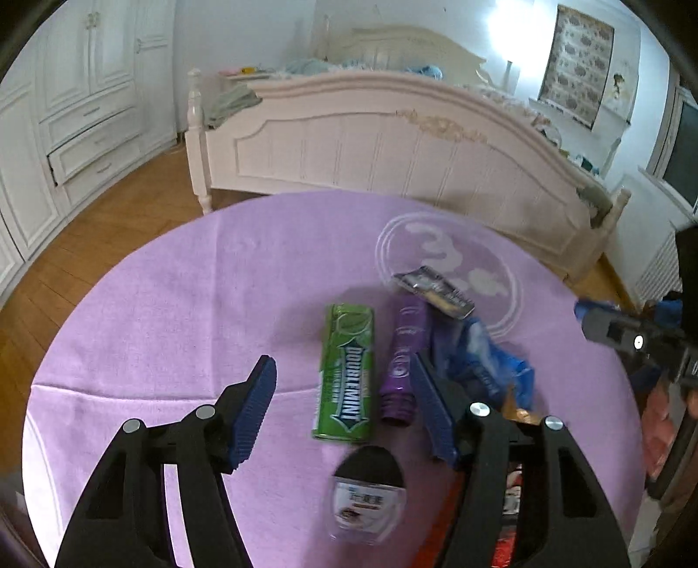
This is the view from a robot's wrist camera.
Which way does the black cap at pixel (x=369, y=466) slide in the picture if it's pulled away from the crumpled blue wrapper, left or right? -> left
Moving the crumpled blue wrapper which way, left or right, would make it more off-centre in the picture? -> right
If you faced the camera, which of your ears, right or left, would be nearer to the purple cloth at pixel (x=174, y=306)? -> right
